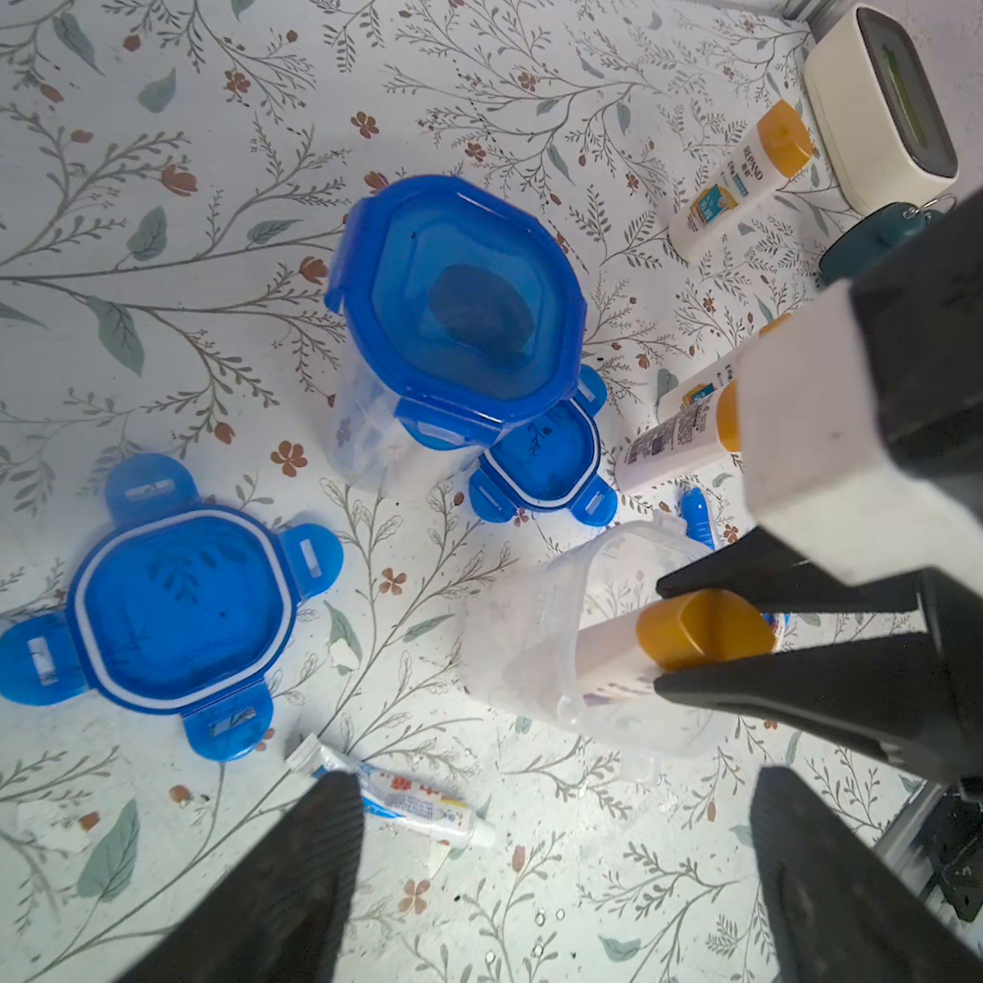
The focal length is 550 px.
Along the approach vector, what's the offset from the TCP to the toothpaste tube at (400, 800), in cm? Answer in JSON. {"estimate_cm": 10.4}
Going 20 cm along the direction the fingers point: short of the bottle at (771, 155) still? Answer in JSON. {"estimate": true}
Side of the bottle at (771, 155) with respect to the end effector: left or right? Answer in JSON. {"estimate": "right"}
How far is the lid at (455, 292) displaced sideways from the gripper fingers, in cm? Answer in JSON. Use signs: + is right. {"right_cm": -3.9}
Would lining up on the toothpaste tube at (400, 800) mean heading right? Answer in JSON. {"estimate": false}
